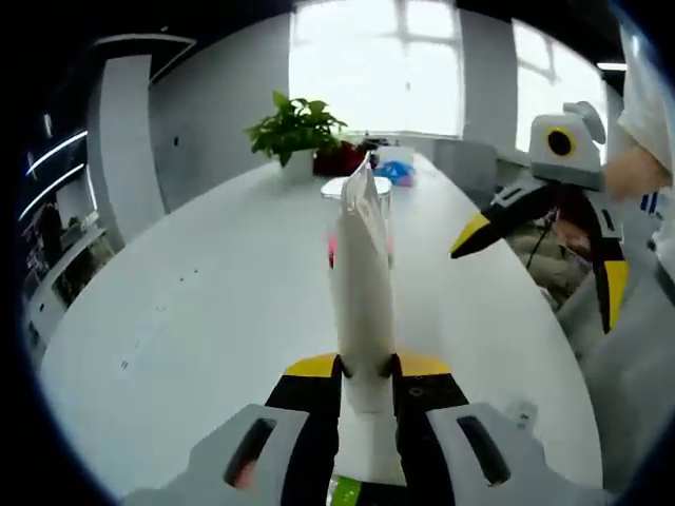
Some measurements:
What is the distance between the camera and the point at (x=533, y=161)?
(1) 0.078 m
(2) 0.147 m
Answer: (2)
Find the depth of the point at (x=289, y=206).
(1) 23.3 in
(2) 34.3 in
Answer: (1)
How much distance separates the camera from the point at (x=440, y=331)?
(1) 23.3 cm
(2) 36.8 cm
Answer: (1)
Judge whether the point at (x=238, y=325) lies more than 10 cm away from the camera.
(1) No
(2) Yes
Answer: (2)
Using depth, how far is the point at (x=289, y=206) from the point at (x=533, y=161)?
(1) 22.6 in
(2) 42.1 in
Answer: (1)
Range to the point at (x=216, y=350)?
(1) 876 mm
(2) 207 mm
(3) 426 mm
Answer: (2)
